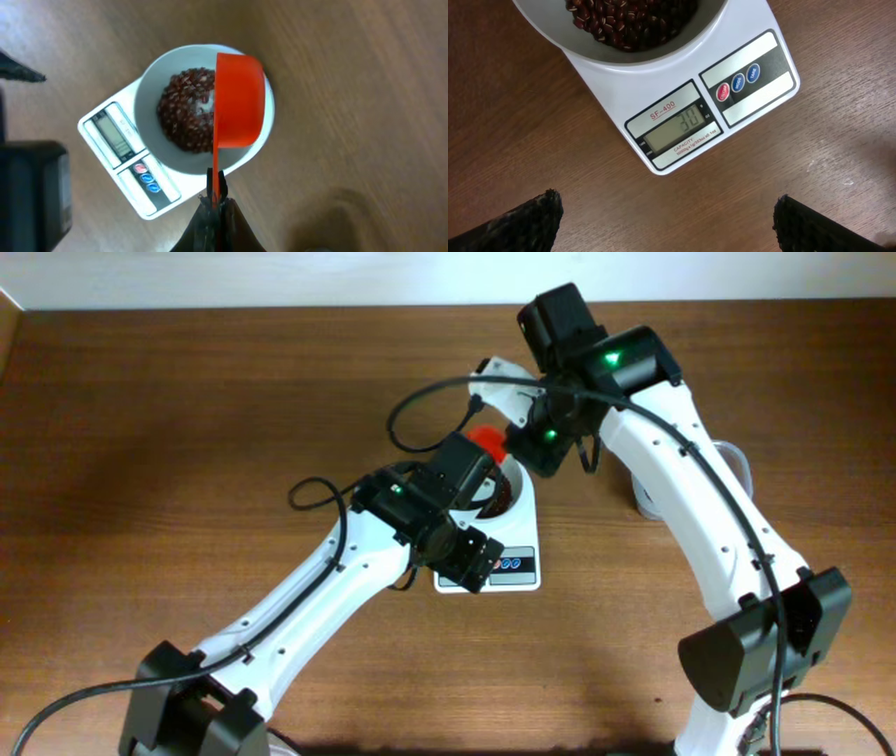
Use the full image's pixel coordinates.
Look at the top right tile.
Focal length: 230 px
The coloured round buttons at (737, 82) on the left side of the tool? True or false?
False.

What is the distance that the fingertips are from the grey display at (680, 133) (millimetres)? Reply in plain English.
Around 106 mm to the grey display at (680, 133).

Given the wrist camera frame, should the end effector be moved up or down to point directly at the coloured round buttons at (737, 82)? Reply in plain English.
In the picture, up.

